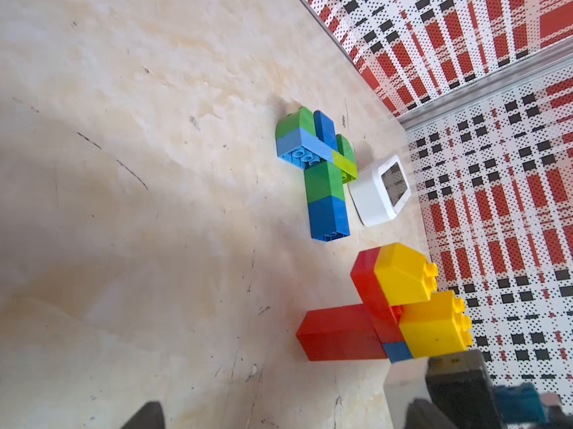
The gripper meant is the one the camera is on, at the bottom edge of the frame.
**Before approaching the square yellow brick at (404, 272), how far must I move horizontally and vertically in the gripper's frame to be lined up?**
right: 82 mm, down: 36 mm

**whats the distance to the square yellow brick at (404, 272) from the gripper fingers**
156 mm

